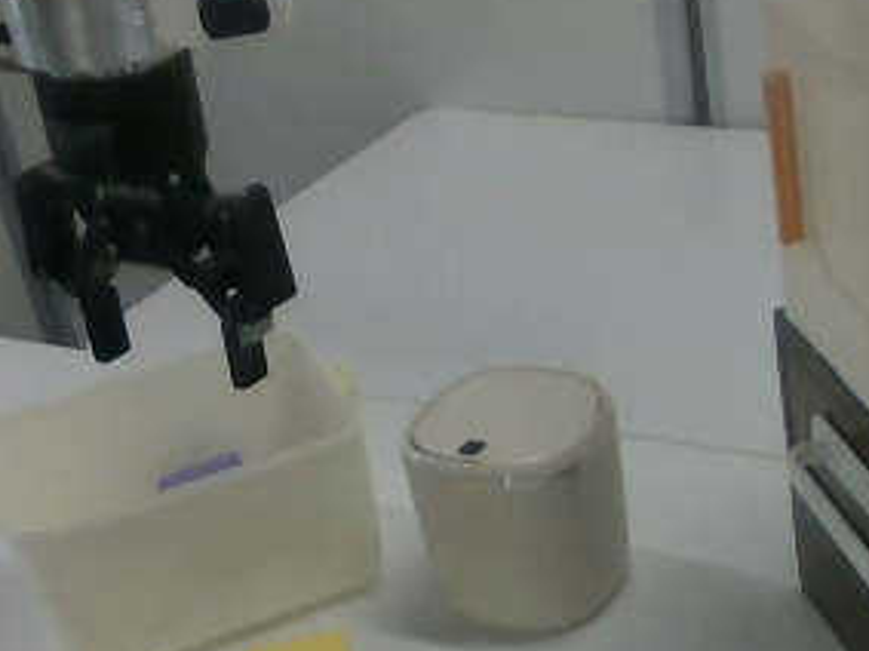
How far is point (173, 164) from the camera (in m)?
0.892
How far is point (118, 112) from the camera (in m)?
0.869
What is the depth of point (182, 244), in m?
0.917
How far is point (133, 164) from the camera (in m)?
0.882
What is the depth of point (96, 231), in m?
0.927
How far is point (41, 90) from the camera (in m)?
0.875
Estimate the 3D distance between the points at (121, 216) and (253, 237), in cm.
7.3
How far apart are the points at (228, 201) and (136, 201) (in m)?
0.058
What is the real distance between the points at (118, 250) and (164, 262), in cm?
3.5
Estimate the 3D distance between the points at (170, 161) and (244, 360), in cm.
10.7
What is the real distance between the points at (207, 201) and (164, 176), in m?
0.023
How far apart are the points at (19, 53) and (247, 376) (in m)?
0.187
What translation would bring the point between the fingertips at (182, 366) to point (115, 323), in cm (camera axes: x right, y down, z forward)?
-3.9, -2.4, 1.3
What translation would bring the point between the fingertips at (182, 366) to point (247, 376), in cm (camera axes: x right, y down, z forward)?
4.0, 0.8, -3.0
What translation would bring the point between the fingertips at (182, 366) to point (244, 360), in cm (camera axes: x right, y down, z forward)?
3.9, 0.0, -3.4
